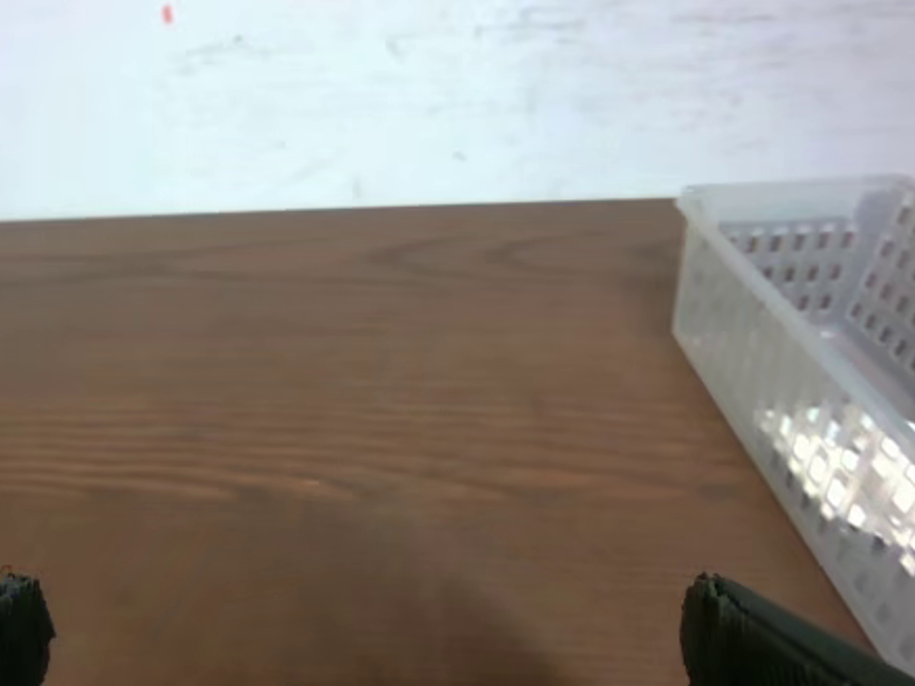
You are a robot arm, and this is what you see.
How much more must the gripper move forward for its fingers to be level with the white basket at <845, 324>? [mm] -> 309 mm
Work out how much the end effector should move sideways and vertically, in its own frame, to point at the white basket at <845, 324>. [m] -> right by 0.296 m and down by 0.080 m
